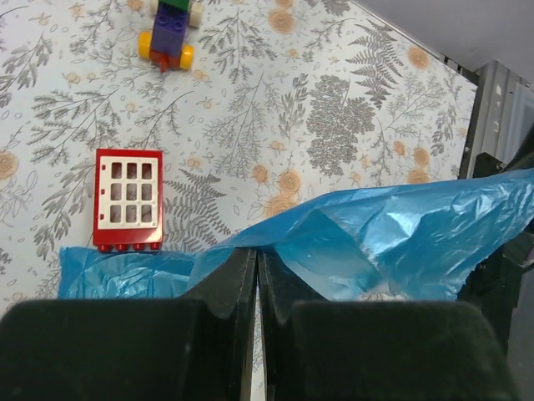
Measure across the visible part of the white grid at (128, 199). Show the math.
Physical span ≈ 7.2 cm
Edges: (128, 157), (128, 228)
Span in pixels = 228 - 157 = 71 px
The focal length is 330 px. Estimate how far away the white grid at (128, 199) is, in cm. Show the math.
Depth = focal length × physical span / span in pixels = 330 × 7.2 / 71 = 33.5 cm
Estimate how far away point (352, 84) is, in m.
0.478
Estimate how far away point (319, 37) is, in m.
0.480
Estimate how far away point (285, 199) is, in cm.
40.6
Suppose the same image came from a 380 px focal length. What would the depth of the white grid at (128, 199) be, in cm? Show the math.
Depth = focal length × physical span / span in pixels = 380 × 7.2 / 71 = 38.5 cm
